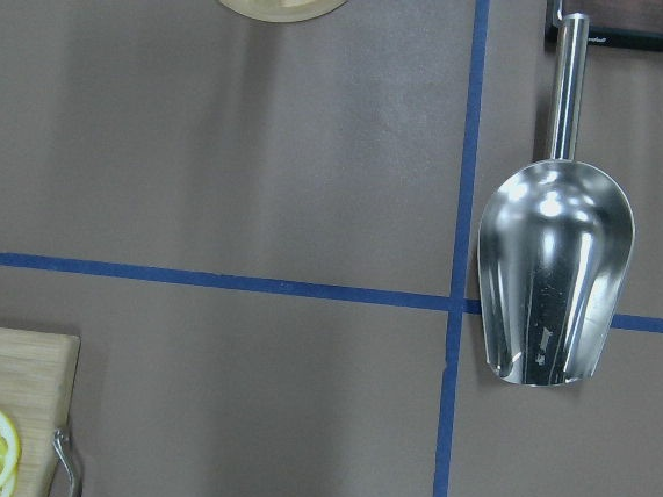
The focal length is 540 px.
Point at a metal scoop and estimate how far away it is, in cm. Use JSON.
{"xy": [556, 231], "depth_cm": 33.7}
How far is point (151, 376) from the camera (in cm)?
37.6
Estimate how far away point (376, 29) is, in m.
0.403
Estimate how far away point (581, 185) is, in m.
0.334
